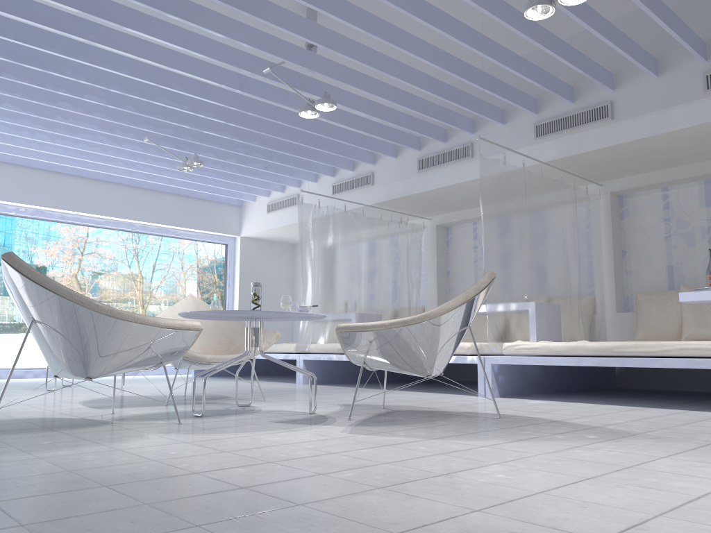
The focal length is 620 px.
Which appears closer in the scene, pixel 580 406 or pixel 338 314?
pixel 580 406

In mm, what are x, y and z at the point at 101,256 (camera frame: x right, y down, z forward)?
(-3894, -154, 9447)

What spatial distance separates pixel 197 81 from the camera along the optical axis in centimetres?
521

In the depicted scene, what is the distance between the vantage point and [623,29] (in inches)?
198

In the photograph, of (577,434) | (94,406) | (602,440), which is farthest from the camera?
(94,406)

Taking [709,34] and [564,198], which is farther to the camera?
[564,198]

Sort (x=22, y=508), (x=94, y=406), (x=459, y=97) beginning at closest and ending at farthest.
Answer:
(x=22, y=508)
(x=94, y=406)
(x=459, y=97)

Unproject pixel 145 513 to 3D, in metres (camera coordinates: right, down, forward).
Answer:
(-0.44, 0.52, 1.29)

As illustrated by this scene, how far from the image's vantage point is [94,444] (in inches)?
87.0

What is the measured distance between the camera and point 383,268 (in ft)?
23.0

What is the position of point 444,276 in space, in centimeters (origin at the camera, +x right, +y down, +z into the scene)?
(111, 13, 765)

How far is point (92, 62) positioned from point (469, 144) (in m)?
3.44

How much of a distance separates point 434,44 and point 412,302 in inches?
121

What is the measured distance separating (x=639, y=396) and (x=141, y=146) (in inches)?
213

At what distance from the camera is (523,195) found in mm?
5094

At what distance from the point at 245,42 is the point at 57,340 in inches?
100

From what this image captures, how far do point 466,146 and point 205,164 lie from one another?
304 cm

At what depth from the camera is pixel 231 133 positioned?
6219 millimetres

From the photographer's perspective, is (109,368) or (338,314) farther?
(338,314)

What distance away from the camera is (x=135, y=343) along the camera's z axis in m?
2.67

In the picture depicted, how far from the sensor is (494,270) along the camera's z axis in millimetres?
4726

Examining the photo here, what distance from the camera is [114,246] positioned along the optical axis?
31.5ft

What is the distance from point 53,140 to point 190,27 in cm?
218
